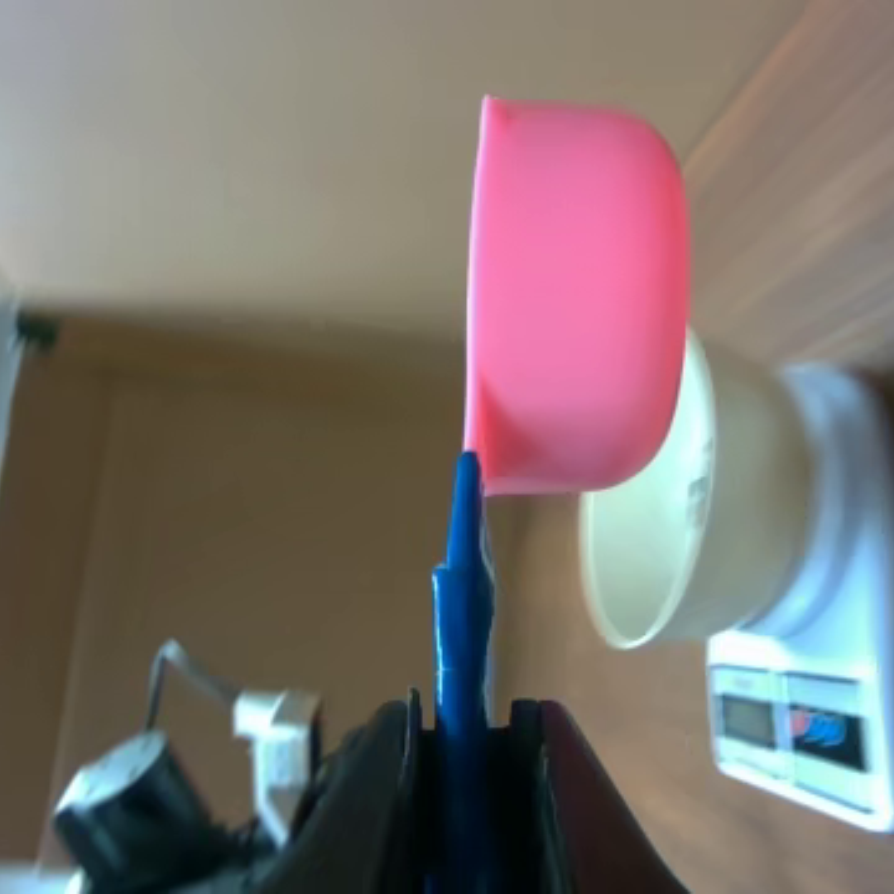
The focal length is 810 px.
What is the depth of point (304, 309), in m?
1.11
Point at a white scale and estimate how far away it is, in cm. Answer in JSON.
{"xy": [810, 716], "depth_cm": 38.1}
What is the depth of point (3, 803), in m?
1.08
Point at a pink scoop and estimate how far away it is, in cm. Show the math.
Pixel: (577, 219)
Endpoints: (571, 491), (585, 108)
Span in the image = sqrt((585 - 571)^2 + (491 - 108)^2) = 383 px
True span: about 6.4 cm
Distance from the camera = focal length * true span / span in the image = 810 * 6.4 / 383 = 13.5 cm
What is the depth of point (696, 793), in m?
0.53
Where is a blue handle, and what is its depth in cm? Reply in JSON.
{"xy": [463, 579], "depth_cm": 9.1}
